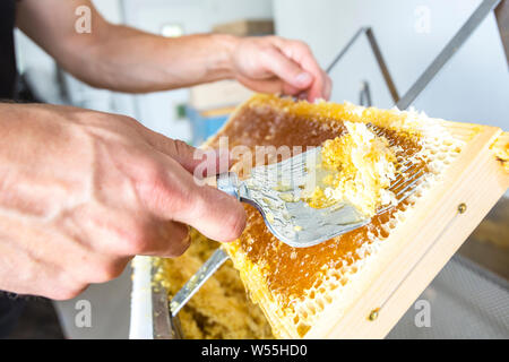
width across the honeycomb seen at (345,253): 6.7 inches.
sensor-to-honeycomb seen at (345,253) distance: 11.9 inches.
